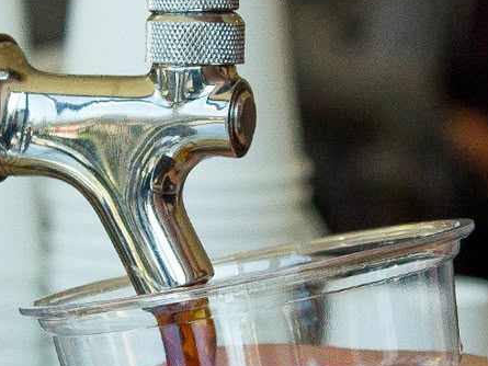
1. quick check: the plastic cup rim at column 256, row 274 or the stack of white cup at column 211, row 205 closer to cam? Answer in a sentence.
In this photo, of the plastic cup rim at column 256, row 274 and the stack of white cup at column 211, row 205, the one closer to the camera is the plastic cup rim.
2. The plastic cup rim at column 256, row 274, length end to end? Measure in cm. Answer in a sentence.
In real life, the plastic cup rim at column 256, row 274 is about 10.2 cm long.
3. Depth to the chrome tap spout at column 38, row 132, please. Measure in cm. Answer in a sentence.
Seen from the camera, the chrome tap spout at column 38, row 132 lies at a depth of 56.7 cm.
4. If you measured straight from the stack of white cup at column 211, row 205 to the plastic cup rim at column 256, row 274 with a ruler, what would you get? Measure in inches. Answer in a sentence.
The vector from the stack of white cup at column 211, row 205 to the plastic cup rim at column 256, row 274 has a length of 12.2 in.
